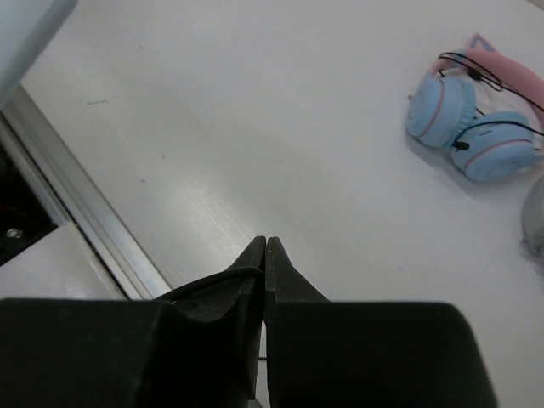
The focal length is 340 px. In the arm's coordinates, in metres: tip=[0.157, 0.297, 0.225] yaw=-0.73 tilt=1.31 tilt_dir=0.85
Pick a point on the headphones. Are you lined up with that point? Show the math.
Headphones: at (490, 146)
Going straight down, the gripper lands at: (277, 308)
Gap right in the picture: about 0.220 m
Gap up in the picture: about 0.154 m
Picture right, in the arm's axes = (cos(yaw), sin(yaw)) = (cos(-0.73), sin(-0.73)) = (0.745, -0.667)
Picture up, in the arm's axes = (-sin(yaw), cos(yaw)) = (0.667, 0.745)
Move = gap right * picture right + gap up * picture up = 0.220 * (0.745, -0.667) + 0.154 * (0.667, 0.745) = (0.267, -0.032) m
Target = tip + move = (0.157, 0.297) + (0.267, -0.032) = (0.424, 0.265) m
Distance to move = sqrt(0.267^2 + (-0.032)^2) = 0.269 m
Lined up (within 0.02 m)? 0.269 >= 0.02, so no
